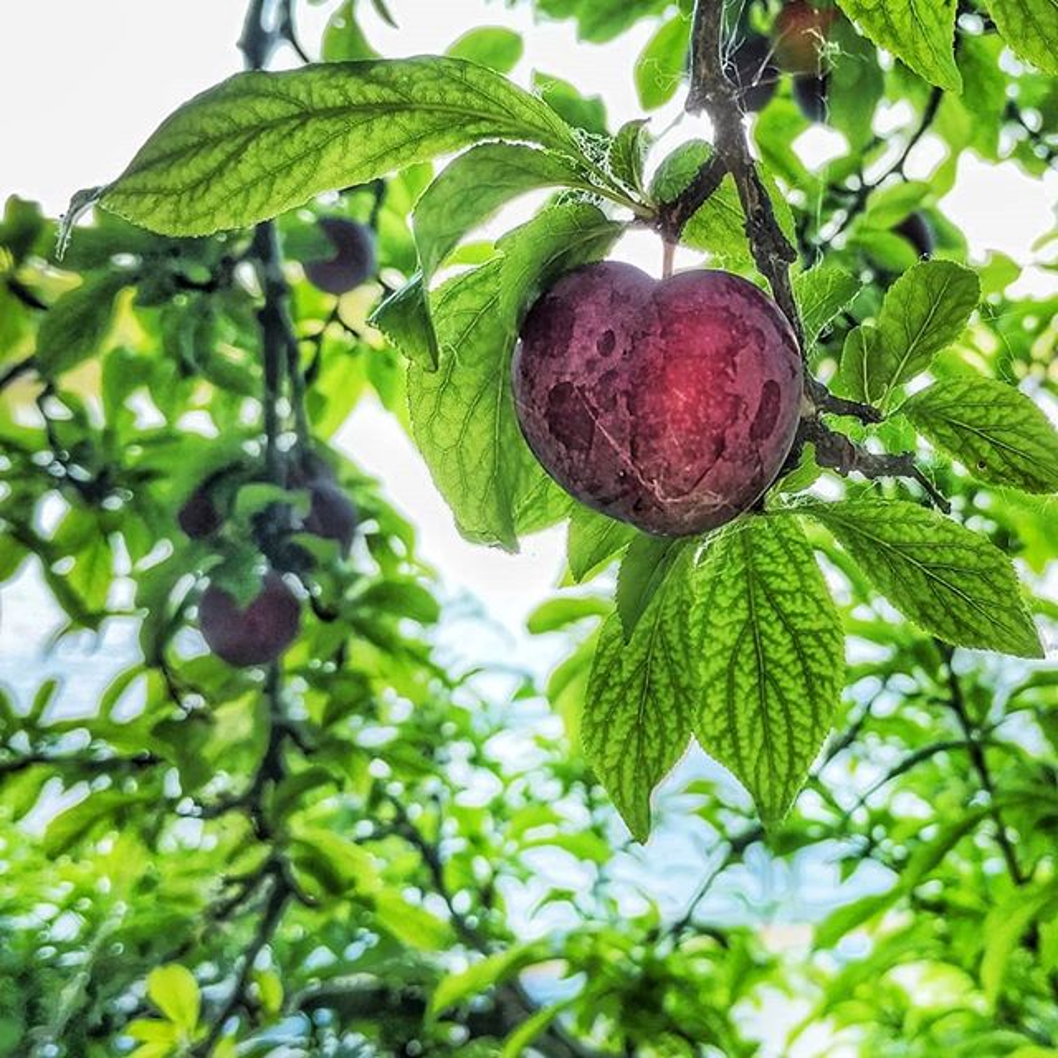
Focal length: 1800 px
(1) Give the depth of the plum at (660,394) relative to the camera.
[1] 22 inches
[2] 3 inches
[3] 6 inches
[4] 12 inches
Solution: 4
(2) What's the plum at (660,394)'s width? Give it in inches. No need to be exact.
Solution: 2 inches.
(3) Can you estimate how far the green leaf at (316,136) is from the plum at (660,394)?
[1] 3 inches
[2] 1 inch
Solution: 1
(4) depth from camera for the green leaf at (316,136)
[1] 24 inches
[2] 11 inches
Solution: 2
